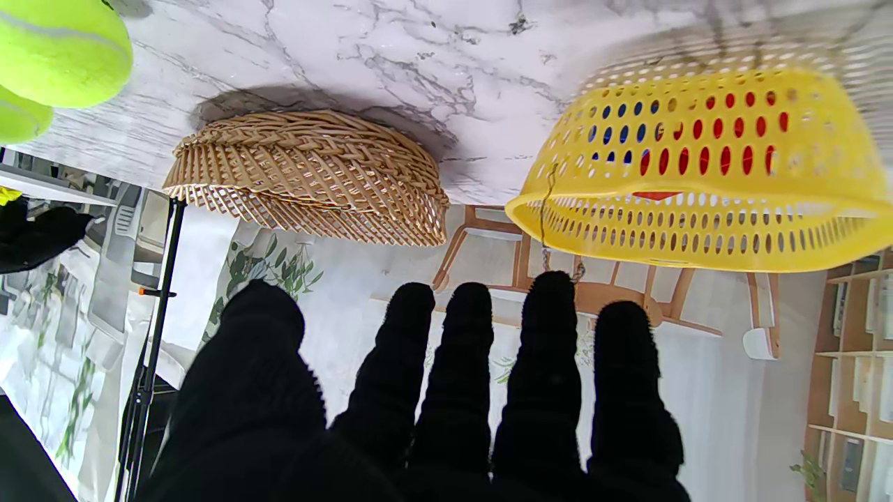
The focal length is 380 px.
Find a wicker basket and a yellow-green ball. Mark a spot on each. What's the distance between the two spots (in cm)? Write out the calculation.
Wicker basket: pixel (317, 173), depth ≈ 26.4 cm
Yellow-green ball: pixel (66, 51), depth ≈ 17.1 cm
Gap across the image ≈ 9.3 cm
Depth gap = 26.4 - 17.1 = 9.3 cm
Straight-line distance = √(gap across the image² + depth gap²) = √(9.3² + 9.3²) = 13.2 cm
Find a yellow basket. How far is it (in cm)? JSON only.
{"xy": [714, 169], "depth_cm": 14.3}
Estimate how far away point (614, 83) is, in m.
0.196
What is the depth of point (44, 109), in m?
0.315
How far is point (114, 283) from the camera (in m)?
1.473
